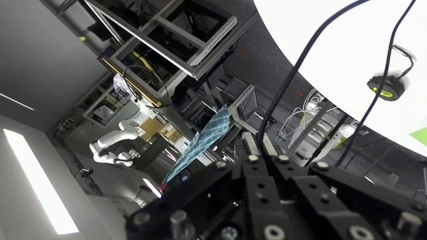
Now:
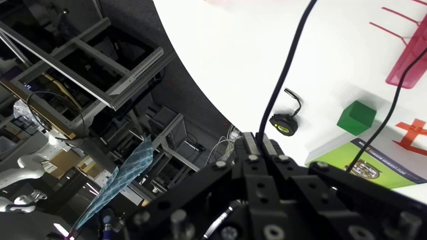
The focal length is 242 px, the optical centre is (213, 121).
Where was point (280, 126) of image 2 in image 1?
[380, 89]
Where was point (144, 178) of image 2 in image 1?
[216, 146]
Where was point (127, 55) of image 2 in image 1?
[201, 27]
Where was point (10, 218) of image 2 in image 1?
[112, 170]
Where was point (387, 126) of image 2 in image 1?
out of view
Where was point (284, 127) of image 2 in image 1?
[386, 90]
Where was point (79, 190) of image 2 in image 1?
[159, 154]
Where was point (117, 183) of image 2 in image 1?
[198, 146]
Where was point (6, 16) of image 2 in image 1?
[101, 0]
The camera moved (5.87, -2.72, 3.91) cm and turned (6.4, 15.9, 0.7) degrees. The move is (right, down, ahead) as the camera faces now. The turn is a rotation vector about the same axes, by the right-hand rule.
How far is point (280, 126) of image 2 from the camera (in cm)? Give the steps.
In image 1: (380, 89)
Lens distortion: small
Without the rotation = (380, 89) rotated by (-6.4, -15.9, -0.7) degrees = (294, 117)
Parallax in x = 294 - 280 = 14 px
Pixels from centre = 294 - 213 = 81 px
Depth = (focal length * move right - pixels from centre * move ahead) / parallax = (242 * 5.87 - 81 * 3.91) / 14 = (1420.54 - 316.71) / 14 = 1103.83 / 14 = 78.8 cm
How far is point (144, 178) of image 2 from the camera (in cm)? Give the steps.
In image 1: (216, 146)
Lens distortion: small
Without the rotation = (216, 146) rotated by (-6.4, -15.9, -0.7) degrees = (147, 176)
Parallax in x = 147 - 144 = 3 px, too small to triangulate
Estimated depth: about 536.3 cm
